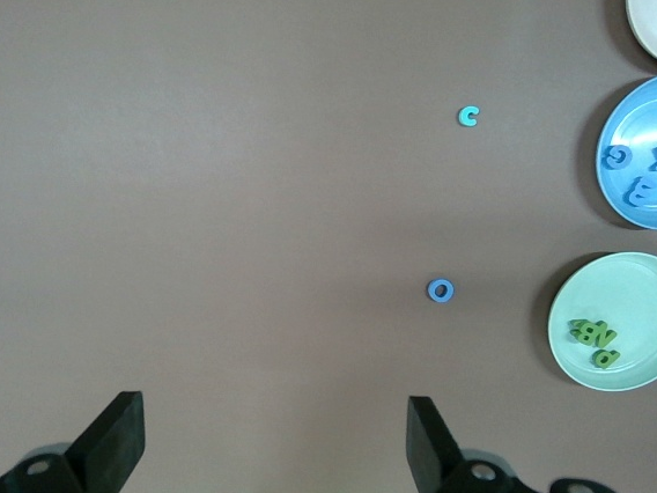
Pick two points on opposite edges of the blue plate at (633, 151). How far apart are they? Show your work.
Actual size ≈ 16.7 cm
Opposite edges: (633, 90), (633, 222)
Size in pixels = 222 - 90 = 132 px
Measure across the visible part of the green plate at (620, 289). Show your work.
Actual size ≈ 19.3 cm
Opposite edges: (609, 256), (609, 390)
Size in pixels = 390 - 256 = 134 px
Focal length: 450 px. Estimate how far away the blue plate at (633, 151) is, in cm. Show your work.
Depth = focal length · actual size / size in pixels = 450 · 16.7 / 132 = 56.9 cm
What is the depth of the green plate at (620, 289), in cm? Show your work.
Depth = focal length · actual size / size in pixels = 450 · 19.3 / 134 = 64.8 cm
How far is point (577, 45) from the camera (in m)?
0.569
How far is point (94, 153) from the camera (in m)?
0.596
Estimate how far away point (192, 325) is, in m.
0.637
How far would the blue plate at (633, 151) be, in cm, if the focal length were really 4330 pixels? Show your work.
Depth = focal length · actual size / size in pixels = 4330 · 16.7 / 132 = 547.8 cm
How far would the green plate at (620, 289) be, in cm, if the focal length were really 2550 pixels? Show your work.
Depth = focal length · actual size / size in pixels = 2550 · 19.3 / 134 = 367.3 cm
